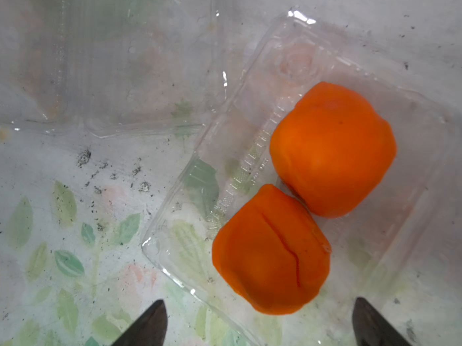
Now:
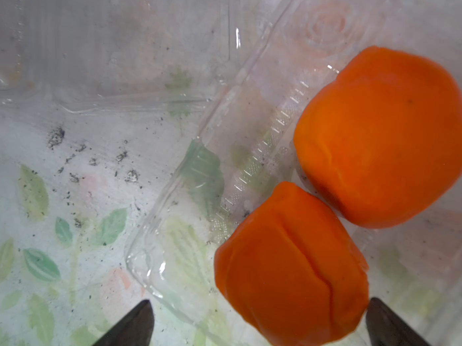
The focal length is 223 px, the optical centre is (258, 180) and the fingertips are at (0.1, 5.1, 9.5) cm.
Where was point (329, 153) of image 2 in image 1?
[289, 161]
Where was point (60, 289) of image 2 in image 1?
[84, 283]
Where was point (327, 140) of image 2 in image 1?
[288, 151]
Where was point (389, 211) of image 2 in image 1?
[337, 203]
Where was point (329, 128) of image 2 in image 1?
[290, 141]
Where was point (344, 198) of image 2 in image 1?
[303, 193]
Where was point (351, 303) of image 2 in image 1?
[314, 272]
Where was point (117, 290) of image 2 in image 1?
[131, 283]
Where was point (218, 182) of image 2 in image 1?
[214, 188]
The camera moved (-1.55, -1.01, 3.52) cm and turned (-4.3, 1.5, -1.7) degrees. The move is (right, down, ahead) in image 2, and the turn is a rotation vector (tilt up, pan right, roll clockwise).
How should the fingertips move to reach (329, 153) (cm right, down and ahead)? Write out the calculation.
Match in image 1: (289, 161)
Lens distortion: small
Without the rotation = (289, 161) rotated by (4.3, -1.5, 1.7) degrees = (284, 145)
Disparity in x = 284 - 329 = -45 px
Pixels from centre = 284 - 258 = 26 px
Depth = (focal length * move right - pixels from centre * move ahead) / disparity = (223 * (-1.55) - 26 * 3.52) / (-45) = (-345.65 - 91.52) / (-45) = -437.17 / (-45) = 9.7 cm
Right of the camera = (x - centre x) * depth / focal length = (329 - 258) * 9.7 / 223 = 3.1 cm
Down from the camera = (y - centre y) * depth / focal length = (153 - 180) * 9.7 / 223 = -1.2 cm
From the fingertips = (right, down, depth) - fingertips = (3.1, -1.2, 9.7) - (0.1, 5.1, 9.5) = (3.0, -6.3, 0.2) cm
Between the fingers? no
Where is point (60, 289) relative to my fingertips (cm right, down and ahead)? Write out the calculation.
Match in image 1: (84, 283)
Lens distortion: small
Without the rotation = (84, 283) rotated by (4.3, -1.5, 1.7) degrees = (77, 260)
Disparity in y = 260 - 289 = -29 px
Pixels from centre = 260 - 180 = 80 px
Depth = (focal length * move down - pixels from centre * move ahead) / disparity = (223 * (-1.01) - 80 * 3.52) / (-29) = (-225.23 - 281.6) / (-29) = -506.83 / (-29) = 17.5 cm
Right of the camera ~ -15.6 cm
Down from the camera ~ 8.0 cm
From the fingertips = (right, down, depth) - fingertips = (-15.6, 8.0, 17.5) - (0.1, 5.1, 9.5) = (-15.7, 2.9, 8.0) cm
Between the fingers? no
